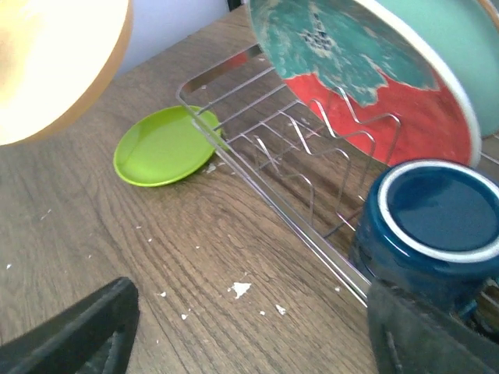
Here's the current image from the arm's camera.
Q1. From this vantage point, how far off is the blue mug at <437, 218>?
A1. About 17.0 cm.

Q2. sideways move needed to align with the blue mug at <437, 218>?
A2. Right by 10.5 cm.

